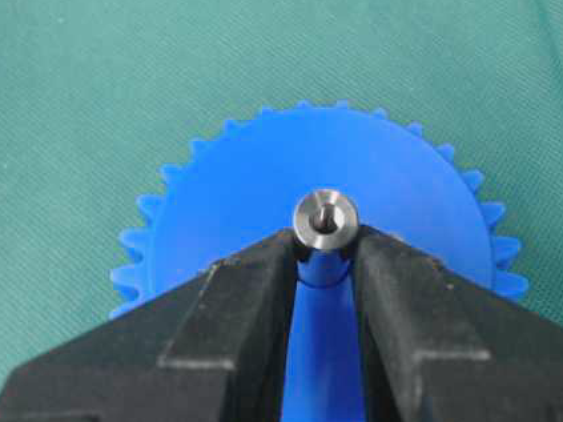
> Depth reading at the shaft at (324, 220)? Roughly is fine. Write numbers in words.
Sixteen centimetres
> The spot at pixel (329, 269) — depth? Roughly is fine. Write numbers in words.
Sixteen centimetres
> Using depth, how far is the shaft at (324, 220) from the spot at pixel (218, 185)? Roughly is fine. Write numbers in words.
Three centimetres
> Tell me if the spot at pixel (222, 213) is beyond 26 centimetres from the camera.
No
> Say the depth of the spot at pixel (95, 9). Roughly is fine. Write numbers in words.
Twenty-four centimetres
> Need depth of the spot at pixel (181, 400) from the camera. Roughly is fine. Write numbers in words.
Eight centimetres
